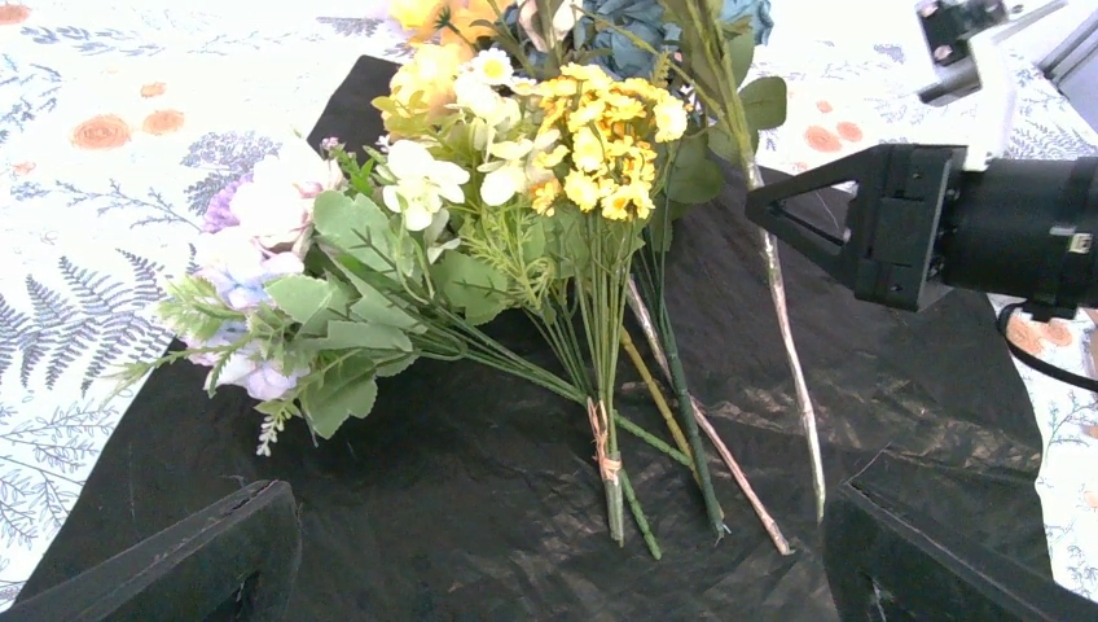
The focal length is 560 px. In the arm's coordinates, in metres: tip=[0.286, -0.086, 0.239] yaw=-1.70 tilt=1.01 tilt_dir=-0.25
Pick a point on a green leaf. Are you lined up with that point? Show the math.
Green leaf: at (764, 96)
Going straight down, the gripper lands at: (483, 611)
Error right in the image ≈ 0.175 m
Error up in the image ≈ 0.320 m
Image right, in the arm's axes = (cos(yaw), sin(yaw)) = (cos(-1.70), sin(-1.70)) = (-0.129, -0.992)
Image up, in the arm's axes = (-sin(yaw), cos(yaw)) = (0.992, -0.129)
Move = error right × image right + error up × image up = 0.175 × (-0.129, -0.992) + 0.320 × (0.992, -0.129) = (0.295, -0.215) m
Target = tip + move = (0.286, -0.086) + (0.295, -0.215) = (0.581, -0.301) m
Length of the move = √(0.295² + (-0.215)²) = 0.365 m
Lined up (within 0.02 m)? 0.365 ≥ 0.02, so no
